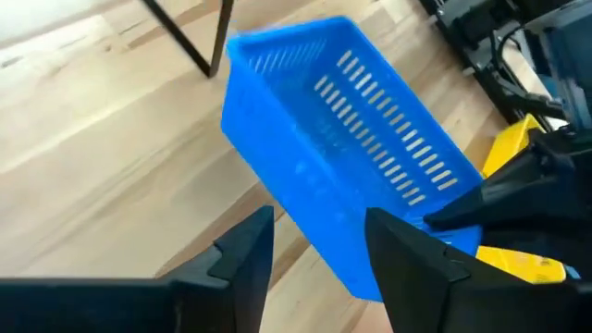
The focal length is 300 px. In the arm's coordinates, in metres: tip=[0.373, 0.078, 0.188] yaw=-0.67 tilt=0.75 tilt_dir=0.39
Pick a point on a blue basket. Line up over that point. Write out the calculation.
Blue basket: at (344, 144)
Going straight down, the gripper lands at: (220, 244)
Error right in the picture ≈ 0.095 m
Error up in the picture ≈ 0.091 m
Picture right, in the arm's axes = (cos(yaw), sin(yaw)) = (cos(-0.67), sin(-0.67)) = (0.784, -0.621)
Picture up, in the arm's axes = (-sin(yaw), cos(yaw)) = (0.621, 0.784)
Move = error right × picture right + error up × picture up = 0.095 × (0.784, -0.621) + 0.091 × (0.621, 0.784) = (0.131, 0.012) m
New position = tip + move = (0.373, 0.078) + (0.131, 0.012) = (0.504, 0.090) m
Distance to move = √(0.131² + 0.012²) = 0.132 m
Lined up before the move (within 0.02 m)? 0.132 ≥ 0.02, so no
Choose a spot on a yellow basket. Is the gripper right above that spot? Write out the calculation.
Yellow basket: at (509, 260)
Going straight down, the gripper lands at: (220, 244)
Error right in the picture ≈ 0.353 m
Error up in the picture ≈ -0.015 m
Picture right, in the arm's axes = (cos(yaw), sin(yaw)) = (cos(-0.67), sin(-0.67)) = (0.784, -0.621)
Picture up, in the arm's axes = (-sin(yaw), cos(yaw)) = (0.621, 0.784)
Move = error right × picture right + error up × picture up = 0.353 × (0.784, -0.621) + (-0.015) × (0.621, 0.784) = (0.267, -0.231) m
New position = tip + move = (0.373, 0.078) + (0.267, -0.231) = (0.640, -0.153) m
Distance to move = √(0.267² + (-0.231)²) = 0.353 m
Lined up (within 0.02 m)? 0.353 ≥ 0.02, so no
